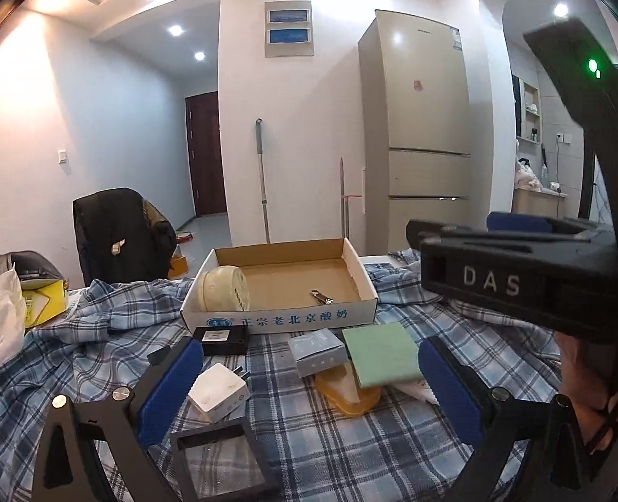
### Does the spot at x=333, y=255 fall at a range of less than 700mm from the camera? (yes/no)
Yes.

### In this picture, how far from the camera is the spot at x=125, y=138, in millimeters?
About 2037mm.

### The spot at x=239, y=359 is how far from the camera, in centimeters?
About 26.0cm.

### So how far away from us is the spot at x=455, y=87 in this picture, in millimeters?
About 1034mm.

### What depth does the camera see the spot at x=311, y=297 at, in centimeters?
About 36.9cm.

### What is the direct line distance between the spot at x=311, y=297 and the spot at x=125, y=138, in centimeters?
About 285.3cm.

